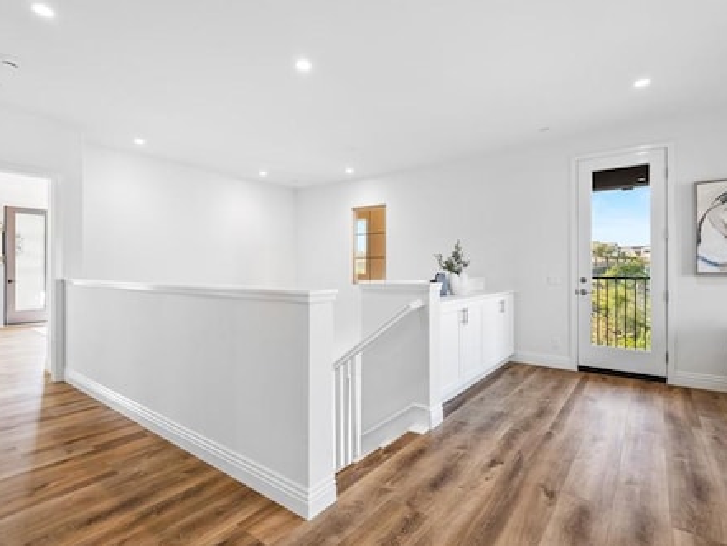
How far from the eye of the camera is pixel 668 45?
106 inches

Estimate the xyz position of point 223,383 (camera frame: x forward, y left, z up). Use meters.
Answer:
(2.32, 0.82, -0.65)

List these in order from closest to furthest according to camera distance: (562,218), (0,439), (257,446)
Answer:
(257,446), (0,439), (562,218)

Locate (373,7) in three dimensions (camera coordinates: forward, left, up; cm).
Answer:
(231, -6, 155)

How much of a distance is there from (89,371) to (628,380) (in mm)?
5303

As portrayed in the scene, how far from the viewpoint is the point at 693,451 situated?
2.49m

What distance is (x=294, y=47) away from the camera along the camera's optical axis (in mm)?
2716

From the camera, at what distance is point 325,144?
4826 mm

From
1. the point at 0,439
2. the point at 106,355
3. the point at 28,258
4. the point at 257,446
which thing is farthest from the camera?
the point at 28,258

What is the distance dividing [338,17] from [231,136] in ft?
8.33

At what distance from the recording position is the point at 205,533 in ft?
5.79

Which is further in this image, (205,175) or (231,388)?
(205,175)

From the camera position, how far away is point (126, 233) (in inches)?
202

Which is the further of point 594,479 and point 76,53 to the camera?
point 76,53

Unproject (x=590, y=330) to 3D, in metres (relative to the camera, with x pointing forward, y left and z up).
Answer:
(4.40, -2.54, -0.64)

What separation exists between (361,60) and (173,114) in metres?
2.12

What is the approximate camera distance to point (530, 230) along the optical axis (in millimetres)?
4824

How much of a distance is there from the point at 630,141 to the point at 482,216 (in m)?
1.77

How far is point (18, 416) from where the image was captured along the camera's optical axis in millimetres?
3133

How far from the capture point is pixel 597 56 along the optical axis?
282 cm

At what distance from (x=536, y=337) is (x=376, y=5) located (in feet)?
12.9

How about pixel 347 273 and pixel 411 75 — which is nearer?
pixel 411 75

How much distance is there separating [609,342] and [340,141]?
379 cm
